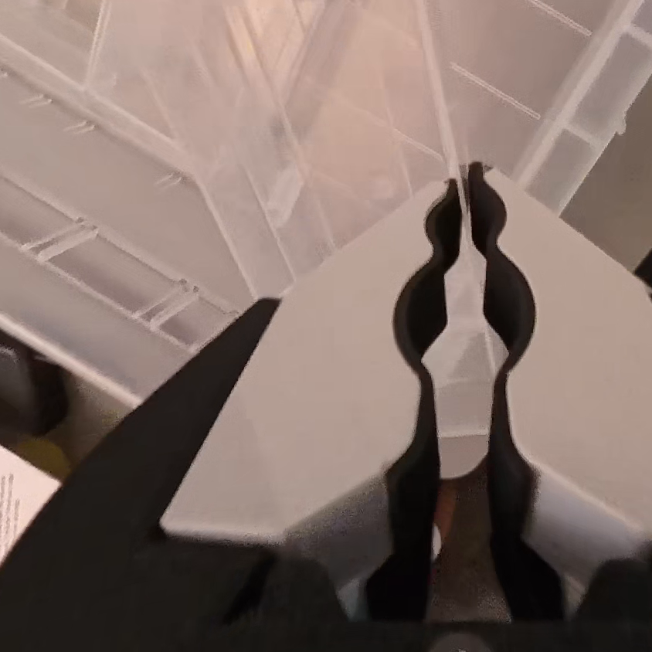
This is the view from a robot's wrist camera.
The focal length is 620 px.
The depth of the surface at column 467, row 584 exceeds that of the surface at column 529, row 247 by 1269mm.
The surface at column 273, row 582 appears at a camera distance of 65mm.
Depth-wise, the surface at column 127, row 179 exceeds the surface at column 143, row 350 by 58mm.
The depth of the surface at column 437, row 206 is 114mm.
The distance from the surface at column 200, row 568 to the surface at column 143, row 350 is 173mm.
